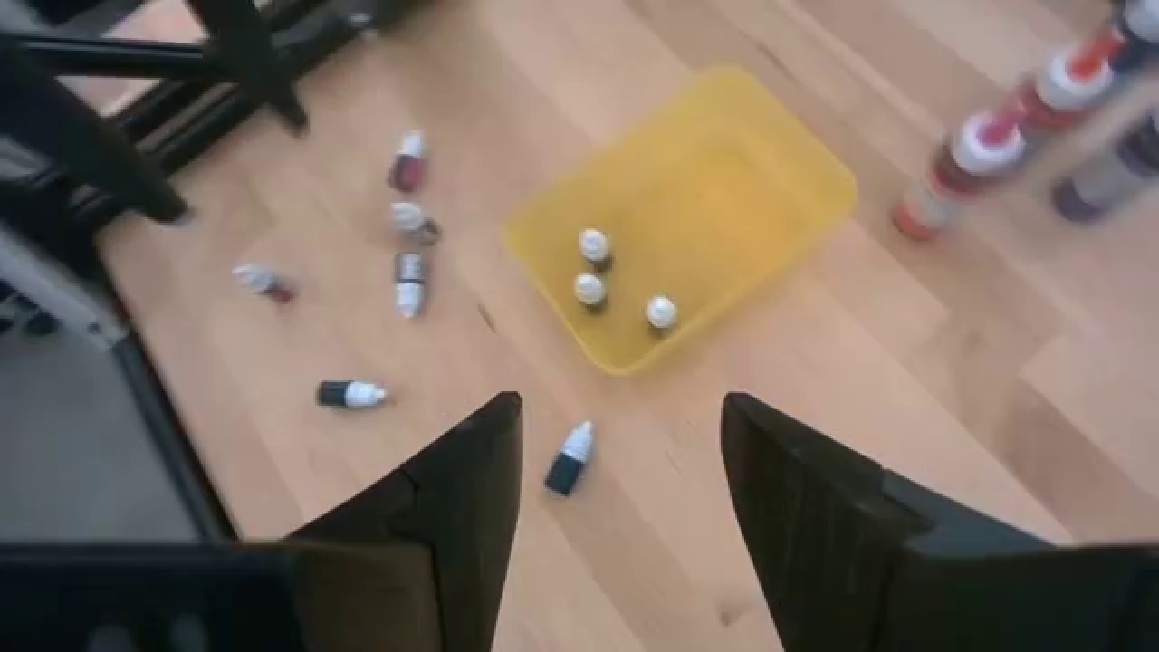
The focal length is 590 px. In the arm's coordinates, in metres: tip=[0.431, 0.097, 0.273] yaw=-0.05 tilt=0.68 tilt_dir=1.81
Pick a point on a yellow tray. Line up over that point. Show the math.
Yellow tray: pixel (727, 172)
Spot straight below the gripper: (694, 477)
Offset right in the image ≈ 0.035 m
Offset up in the image ≈ 0.212 m
Image right, in the arm's axes = (cos(yaw), sin(yaw)) = (cos(-0.05), sin(-0.05)) = (0.999, -0.050)
Image up, in the arm's axes = (-sin(yaw), cos(yaw)) = (0.050, 0.999)
Move = offset right * image right + offset up * image up = 0.035 * (0.999, -0.050) + 0.212 * (0.050, 0.999) = (0.046, 0.210) m
Goal = tip + move = (0.431, 0.097) + (0.046, 0.210) = (0.477, 0.307) m
Distance to move = sqrt(0.046^2 + 0.210^2) = 0.215 m
Already lined up (within 0.02 m)? 0.215 >= 0.02, so no
